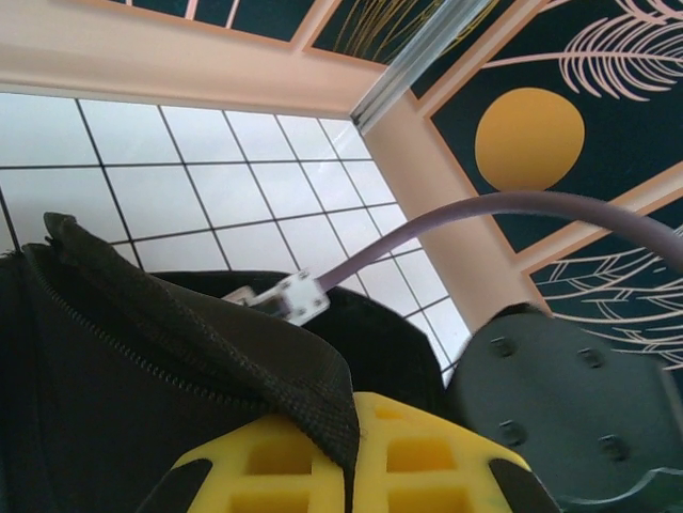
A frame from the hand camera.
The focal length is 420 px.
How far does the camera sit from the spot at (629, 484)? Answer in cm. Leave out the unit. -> 11.1
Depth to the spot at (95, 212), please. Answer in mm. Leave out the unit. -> 451
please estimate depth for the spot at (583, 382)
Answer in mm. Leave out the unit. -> 128
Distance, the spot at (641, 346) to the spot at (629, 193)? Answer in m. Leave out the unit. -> 0.236
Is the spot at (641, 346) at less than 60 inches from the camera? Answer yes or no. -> Yes.
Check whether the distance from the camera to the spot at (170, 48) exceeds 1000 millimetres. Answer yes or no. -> No.
